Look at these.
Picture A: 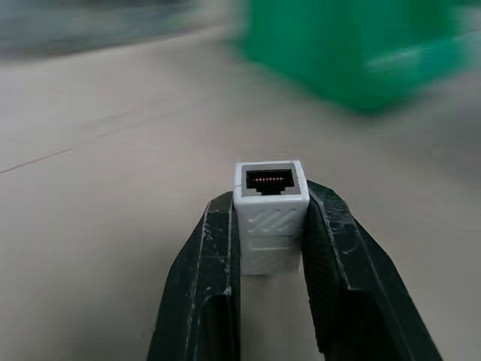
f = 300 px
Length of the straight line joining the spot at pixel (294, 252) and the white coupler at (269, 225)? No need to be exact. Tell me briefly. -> Roughly 13 mm.
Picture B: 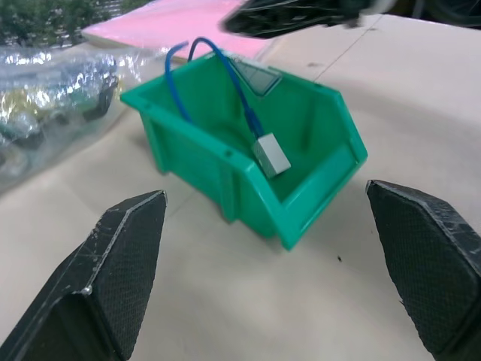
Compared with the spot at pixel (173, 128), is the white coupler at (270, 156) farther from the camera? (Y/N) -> Y
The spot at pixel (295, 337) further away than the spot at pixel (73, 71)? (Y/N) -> N
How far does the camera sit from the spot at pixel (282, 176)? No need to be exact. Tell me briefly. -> About 250 mm.
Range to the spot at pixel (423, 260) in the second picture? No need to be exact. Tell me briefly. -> Somewhere near 71 mm.
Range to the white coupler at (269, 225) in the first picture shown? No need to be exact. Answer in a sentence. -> It's 82 mm away.
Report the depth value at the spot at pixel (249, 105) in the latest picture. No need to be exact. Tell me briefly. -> 263 mm, roughly.
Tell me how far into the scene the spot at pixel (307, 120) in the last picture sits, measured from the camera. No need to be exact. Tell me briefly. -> Roughly 236 mm.
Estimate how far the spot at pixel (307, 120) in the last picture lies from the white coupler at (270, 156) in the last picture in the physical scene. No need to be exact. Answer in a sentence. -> My estimate is 42 mm.
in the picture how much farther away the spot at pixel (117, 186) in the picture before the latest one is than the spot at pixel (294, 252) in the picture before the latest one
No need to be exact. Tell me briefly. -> About 51 mm further away.
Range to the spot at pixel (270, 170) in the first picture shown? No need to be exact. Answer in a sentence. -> It's about 87 mm away.
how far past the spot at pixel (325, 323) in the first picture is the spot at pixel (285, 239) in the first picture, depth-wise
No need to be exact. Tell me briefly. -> Close to 20 mm.
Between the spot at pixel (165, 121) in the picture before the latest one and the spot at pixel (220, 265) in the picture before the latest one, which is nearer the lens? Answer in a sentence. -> It looks like the spot at pixel (220, 265) in the picture before the latest one is nearer.
